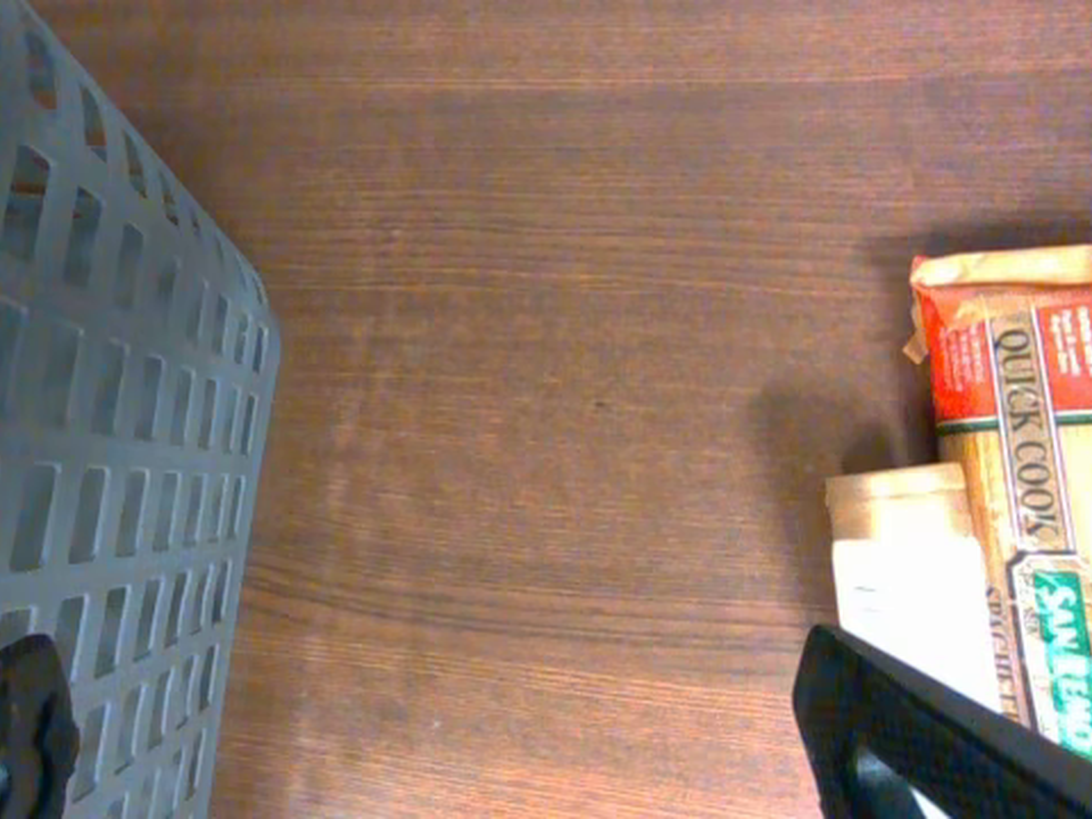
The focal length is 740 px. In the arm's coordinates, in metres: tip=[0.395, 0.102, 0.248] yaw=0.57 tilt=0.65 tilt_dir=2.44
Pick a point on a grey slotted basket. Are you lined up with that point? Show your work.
Grey slotted basket: at (12, 390)
Where the gripper would land if lowered vertically: (552, 571)
Gap right in the picture ~ -0.112 m
Gap up in the picture ~ 0.050 m
Picture right, in the arm's axes = (cos(yaw), sin(yaw)) = (cos(0.57), sin(0.57)) = (0.842, 0.540)
Picture up, in the arm's axes = (-sin(yaw), cos(yaw)) = (-0.540, 0.842)
Move = gap right * picture right + gap up * picture up = -0.112 * (0.842, 0.540) + 0.050 * (-0.540, 0.842) = (-0.121, -0.018) m
New position = tip + move = (0.395, 0.102) + (-0.121, -0.018) = (0.274, 0.084) m
Length of the move = sqrt((-0.121)**2 + (-0.018)**2) = 0.122 m
Lined up (within 0.02 m)? 0.122 >= 0.02, so no
